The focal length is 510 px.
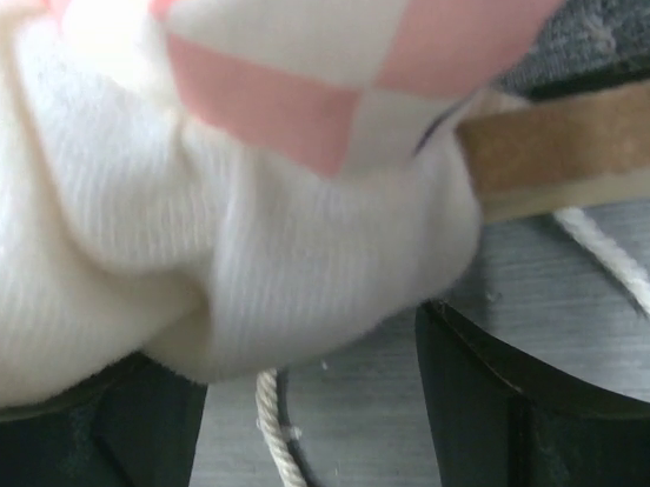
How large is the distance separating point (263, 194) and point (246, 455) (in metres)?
0.135

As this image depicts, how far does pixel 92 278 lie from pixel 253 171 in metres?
0.025

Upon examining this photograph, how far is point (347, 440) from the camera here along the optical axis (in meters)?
0.163

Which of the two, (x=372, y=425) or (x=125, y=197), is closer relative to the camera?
(x=125, y=197)

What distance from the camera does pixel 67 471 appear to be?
6.4 centimetres

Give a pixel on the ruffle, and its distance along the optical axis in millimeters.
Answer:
[125,241], 64 millimeters

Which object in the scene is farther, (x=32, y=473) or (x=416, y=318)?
(x=416, y=318)

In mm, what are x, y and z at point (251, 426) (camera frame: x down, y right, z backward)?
(62, -25, -172)

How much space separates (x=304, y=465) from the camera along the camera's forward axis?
6.57 inches

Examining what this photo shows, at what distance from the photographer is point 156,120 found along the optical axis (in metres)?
0.063

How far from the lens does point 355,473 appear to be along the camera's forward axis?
0.162m

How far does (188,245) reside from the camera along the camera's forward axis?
6.6 cm

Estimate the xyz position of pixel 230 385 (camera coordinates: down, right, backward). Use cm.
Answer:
(4.9, -3.3, -17.5)

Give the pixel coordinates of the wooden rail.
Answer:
[643,137]

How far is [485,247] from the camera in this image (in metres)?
0.152

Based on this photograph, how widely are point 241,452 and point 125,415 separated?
0.100 metres

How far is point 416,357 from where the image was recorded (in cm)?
15.7

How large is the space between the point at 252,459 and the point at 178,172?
13.6 cm

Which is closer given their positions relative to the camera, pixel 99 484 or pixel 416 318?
pixel 99 484
